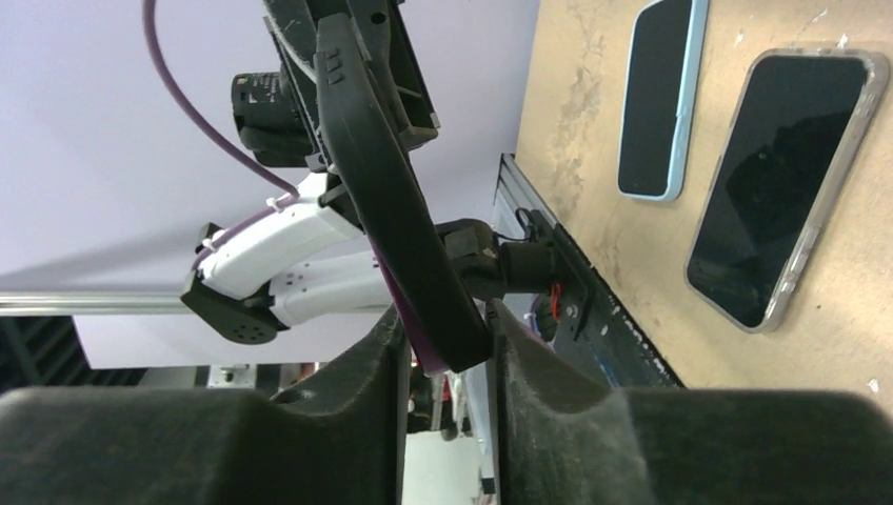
L/R of the phone at (813, 89) w.r.t. gripper = Right.
camera-to-phone at (813, 89) distance = 22.4 centimetres.
